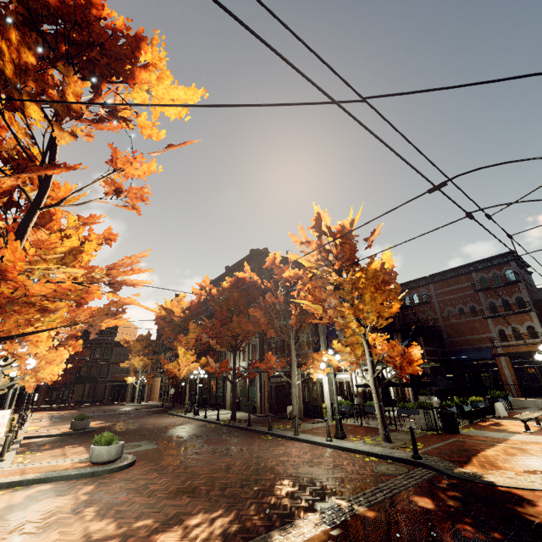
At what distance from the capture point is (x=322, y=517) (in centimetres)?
534

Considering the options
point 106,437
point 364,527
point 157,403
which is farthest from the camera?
point 157,403

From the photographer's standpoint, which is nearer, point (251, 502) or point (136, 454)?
point (251, 502)

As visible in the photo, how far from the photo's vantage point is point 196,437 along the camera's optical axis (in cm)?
1379

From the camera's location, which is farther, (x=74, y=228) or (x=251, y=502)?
(x=74, y=228)

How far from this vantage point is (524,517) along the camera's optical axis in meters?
5.05

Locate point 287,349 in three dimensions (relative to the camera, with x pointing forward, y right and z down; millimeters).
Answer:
(21266, 1296, 6147)

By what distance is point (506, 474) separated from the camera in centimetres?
723

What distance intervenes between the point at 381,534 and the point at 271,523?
1981 mm

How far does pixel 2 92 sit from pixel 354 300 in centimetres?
1149

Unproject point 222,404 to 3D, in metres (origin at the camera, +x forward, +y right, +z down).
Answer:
(26.98, -4.85, 13.28)

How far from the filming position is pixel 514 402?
67.6ft

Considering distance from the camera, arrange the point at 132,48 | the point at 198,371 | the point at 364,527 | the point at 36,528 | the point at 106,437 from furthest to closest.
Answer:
the point at 198,371 → the point at 106,437 → the point at 36,528 → the point at 364,527 → the point at 132,48

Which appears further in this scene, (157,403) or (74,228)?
(157,403)

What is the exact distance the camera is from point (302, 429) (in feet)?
45.8

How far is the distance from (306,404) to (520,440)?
36.5 ft

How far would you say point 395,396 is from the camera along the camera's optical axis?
21.6 m

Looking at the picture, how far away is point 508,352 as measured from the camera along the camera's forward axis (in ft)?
75.7

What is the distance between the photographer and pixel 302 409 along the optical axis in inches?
735

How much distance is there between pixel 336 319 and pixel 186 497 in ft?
27.7

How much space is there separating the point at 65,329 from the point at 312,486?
6798 mm

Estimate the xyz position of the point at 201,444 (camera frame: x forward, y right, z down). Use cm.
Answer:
(1220, -315, 780)

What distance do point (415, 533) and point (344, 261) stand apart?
907 cm
